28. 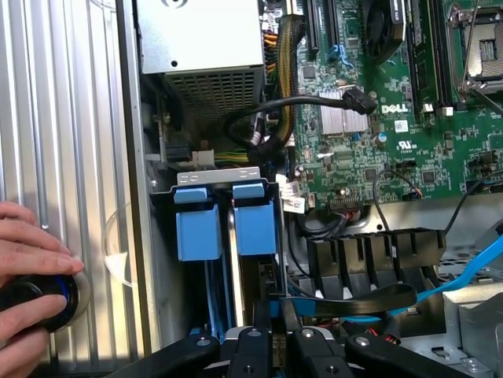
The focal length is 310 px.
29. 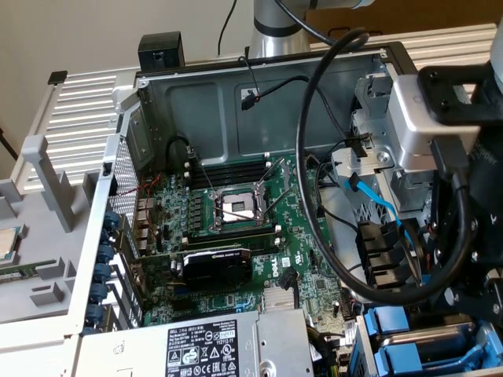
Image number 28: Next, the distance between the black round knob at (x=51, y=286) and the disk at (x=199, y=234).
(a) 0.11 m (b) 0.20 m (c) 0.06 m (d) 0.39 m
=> b
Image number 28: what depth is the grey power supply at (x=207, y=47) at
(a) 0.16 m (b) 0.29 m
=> a
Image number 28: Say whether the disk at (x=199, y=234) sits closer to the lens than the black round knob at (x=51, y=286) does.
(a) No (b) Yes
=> b
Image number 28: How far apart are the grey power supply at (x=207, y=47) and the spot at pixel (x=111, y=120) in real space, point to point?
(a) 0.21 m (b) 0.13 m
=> a
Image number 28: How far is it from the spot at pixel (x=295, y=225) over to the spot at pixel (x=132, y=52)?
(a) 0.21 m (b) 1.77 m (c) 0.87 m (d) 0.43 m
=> a
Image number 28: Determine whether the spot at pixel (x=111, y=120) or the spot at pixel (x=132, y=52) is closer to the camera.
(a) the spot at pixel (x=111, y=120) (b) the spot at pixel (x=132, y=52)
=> b
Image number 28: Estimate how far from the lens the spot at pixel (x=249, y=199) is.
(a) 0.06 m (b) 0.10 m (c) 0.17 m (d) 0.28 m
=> c
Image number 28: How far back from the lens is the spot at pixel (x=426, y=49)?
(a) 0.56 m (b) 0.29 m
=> b
